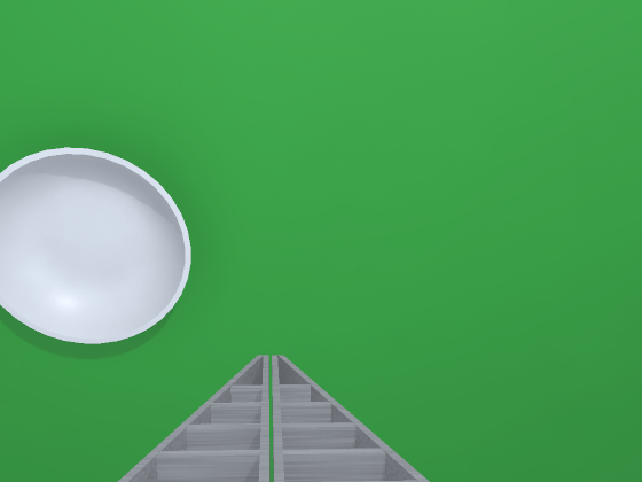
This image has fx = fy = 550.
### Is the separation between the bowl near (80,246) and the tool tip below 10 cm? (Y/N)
N

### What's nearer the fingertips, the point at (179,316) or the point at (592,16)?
The point at (179,316) sits closer.

